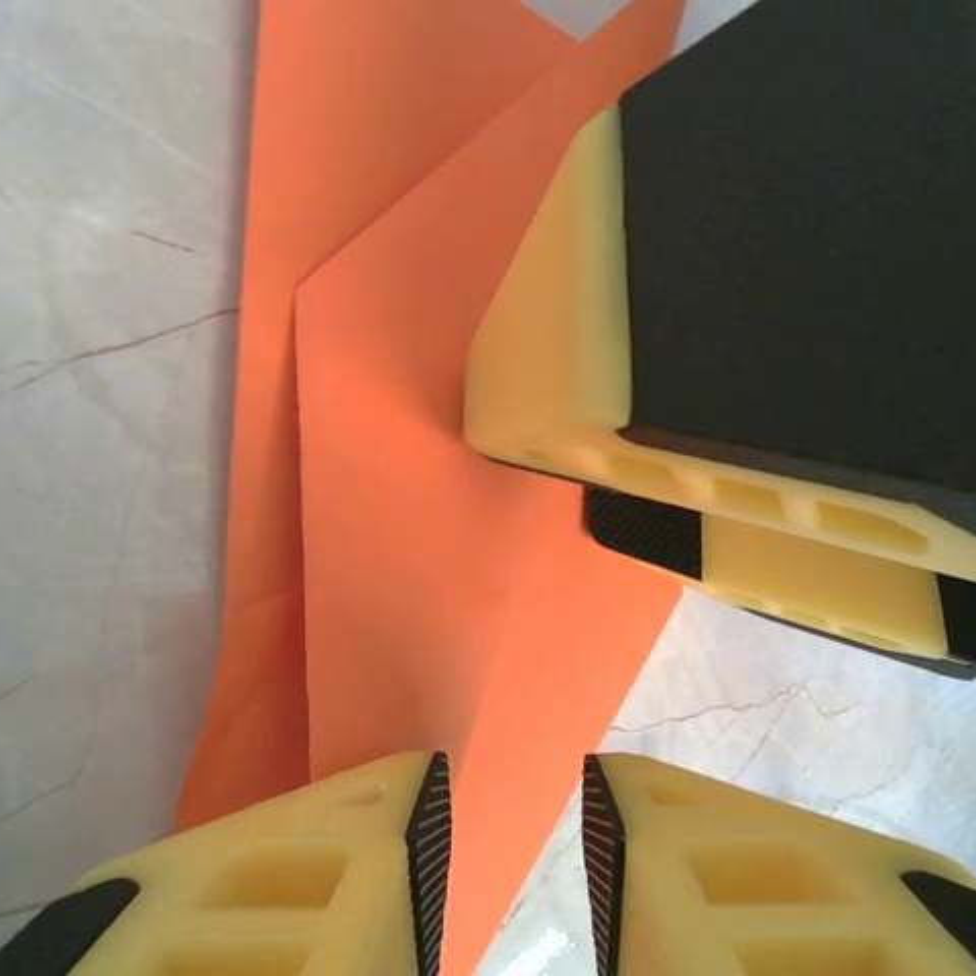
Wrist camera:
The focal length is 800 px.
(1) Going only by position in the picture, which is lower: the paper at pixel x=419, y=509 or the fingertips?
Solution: the fingertips
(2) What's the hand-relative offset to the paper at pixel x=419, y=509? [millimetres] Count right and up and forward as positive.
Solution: (-13, 20, 34)
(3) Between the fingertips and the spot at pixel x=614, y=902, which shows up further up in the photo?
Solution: the fingertips
